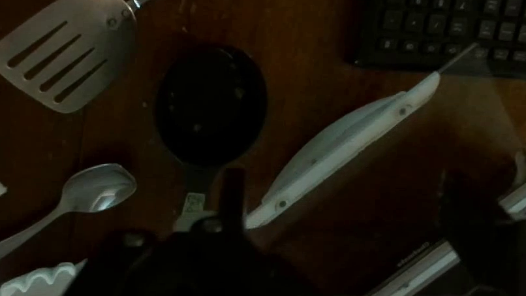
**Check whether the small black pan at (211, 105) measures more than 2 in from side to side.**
yes

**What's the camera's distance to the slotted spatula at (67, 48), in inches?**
12.8

